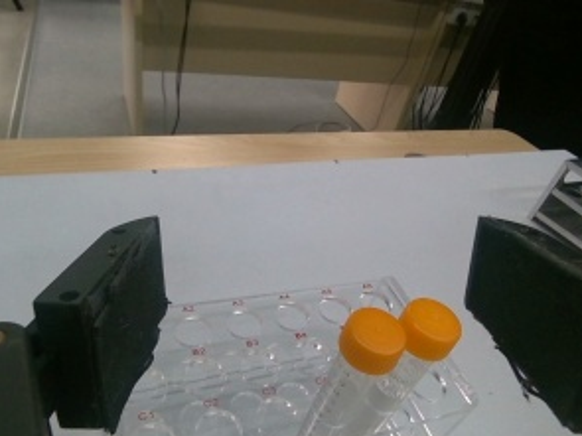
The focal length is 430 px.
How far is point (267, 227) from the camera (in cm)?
37.1
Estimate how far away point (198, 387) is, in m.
0.172
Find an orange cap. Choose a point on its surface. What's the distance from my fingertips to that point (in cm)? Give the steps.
Where the fingertips would meet: pixel (309, 244), depth ≈ 11.2 cm
Orange cap: pixel (371, 338), depth ≈ 14.1 cm
Forward = object depth - fingertip depth = 14.1 - 11.2 = 2.9 cm
Right of the fingertips ≈ 2.3 cm
Down from the fingertips ≈ 3.1 cm
Straight-line distance = sqrt(forward^2 + right^2 + down^2) = sqrt(2.9^2 + 2.3^2 + 3.1^2) = 4.8 cm
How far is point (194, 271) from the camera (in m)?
0.316
